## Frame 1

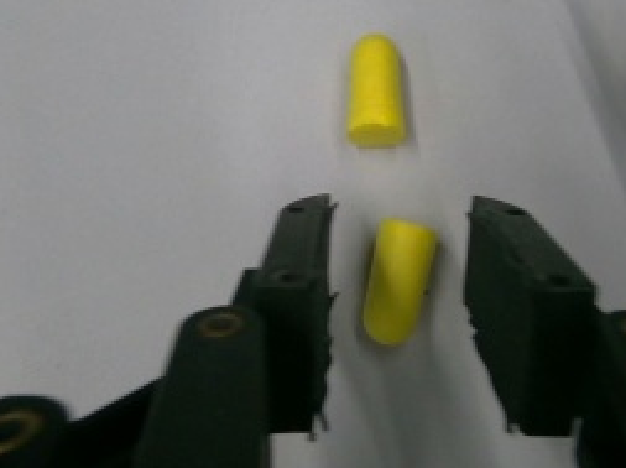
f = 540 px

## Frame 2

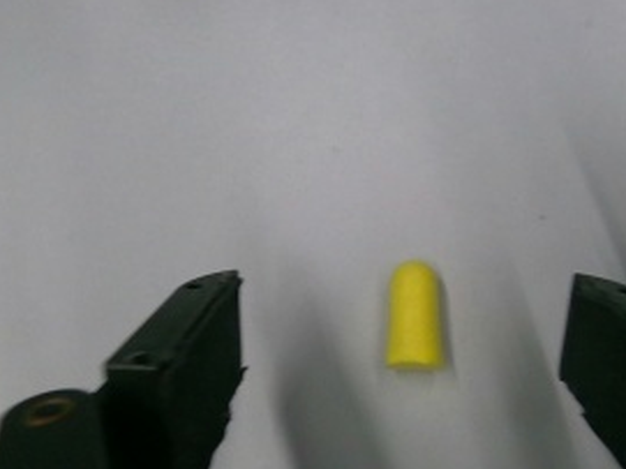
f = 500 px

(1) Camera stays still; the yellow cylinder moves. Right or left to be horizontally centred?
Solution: left
